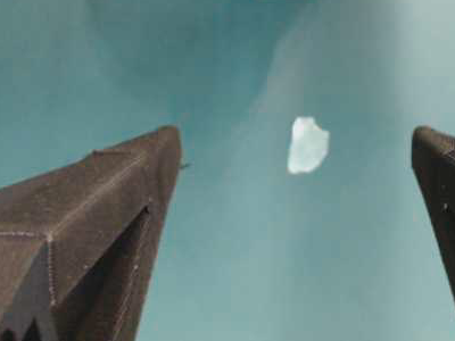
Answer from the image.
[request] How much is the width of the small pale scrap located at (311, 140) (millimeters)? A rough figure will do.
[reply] about 12mm
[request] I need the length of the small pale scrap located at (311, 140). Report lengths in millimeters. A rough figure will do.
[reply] about 18mm
